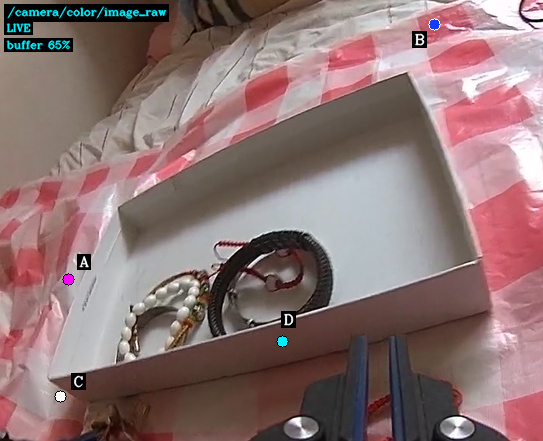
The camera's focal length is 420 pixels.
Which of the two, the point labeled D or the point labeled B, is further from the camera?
the point labeled B

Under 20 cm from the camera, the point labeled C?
no

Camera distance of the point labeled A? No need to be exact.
around 38 cm

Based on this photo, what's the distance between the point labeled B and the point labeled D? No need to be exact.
around 40 cm

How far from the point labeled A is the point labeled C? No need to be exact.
around 12 cm

